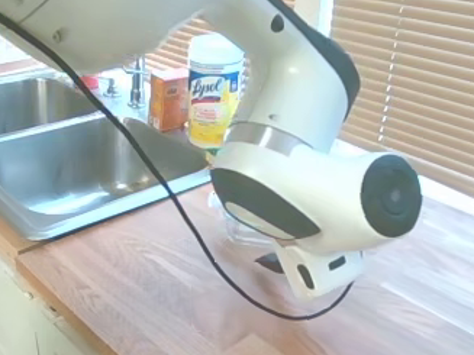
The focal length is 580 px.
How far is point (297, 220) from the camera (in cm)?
48.9
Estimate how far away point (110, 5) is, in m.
0.33
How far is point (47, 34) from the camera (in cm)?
33.0
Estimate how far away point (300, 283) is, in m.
0.66
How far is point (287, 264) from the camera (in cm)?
67.8
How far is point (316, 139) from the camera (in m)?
0.49
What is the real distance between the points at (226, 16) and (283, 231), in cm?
18.3
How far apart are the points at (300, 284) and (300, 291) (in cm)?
1.2
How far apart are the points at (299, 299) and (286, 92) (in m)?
0.28
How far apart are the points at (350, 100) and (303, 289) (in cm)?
23.6
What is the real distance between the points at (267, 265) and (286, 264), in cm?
8.1
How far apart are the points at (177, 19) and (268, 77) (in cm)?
15.1
